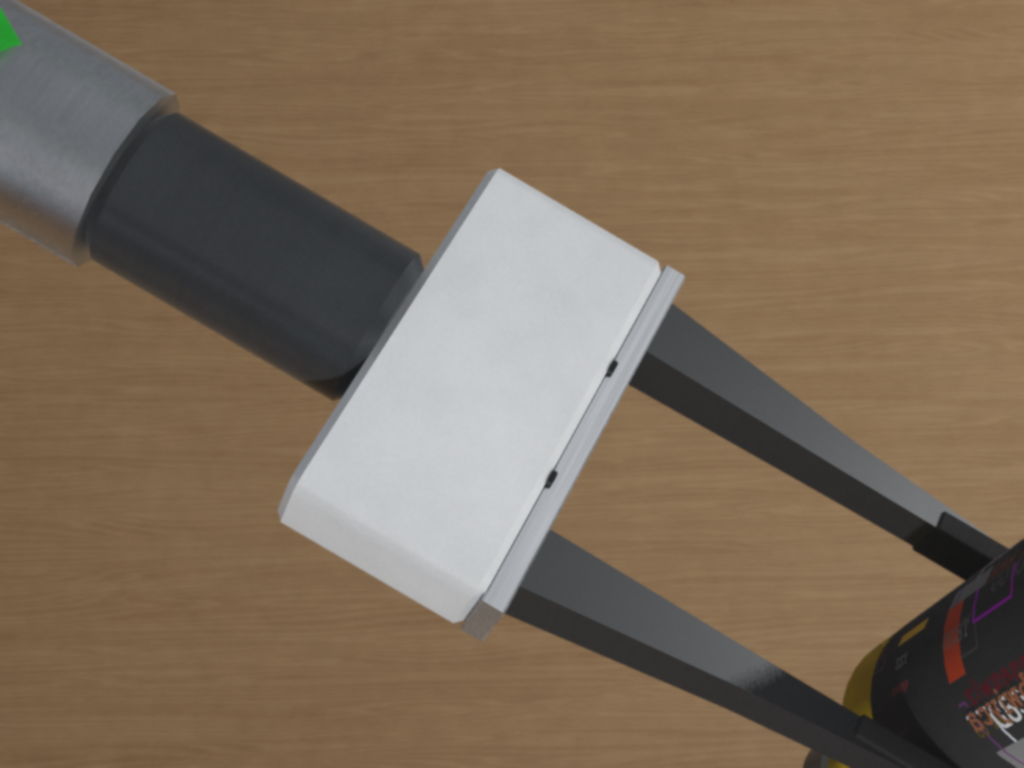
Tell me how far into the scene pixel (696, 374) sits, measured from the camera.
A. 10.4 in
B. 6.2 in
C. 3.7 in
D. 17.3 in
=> D
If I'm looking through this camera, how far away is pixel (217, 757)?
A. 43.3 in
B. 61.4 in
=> B
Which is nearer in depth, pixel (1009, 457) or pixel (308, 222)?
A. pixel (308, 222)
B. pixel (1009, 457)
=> A
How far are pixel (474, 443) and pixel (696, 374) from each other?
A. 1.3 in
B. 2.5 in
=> B
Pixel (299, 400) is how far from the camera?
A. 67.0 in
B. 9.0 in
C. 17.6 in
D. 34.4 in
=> A
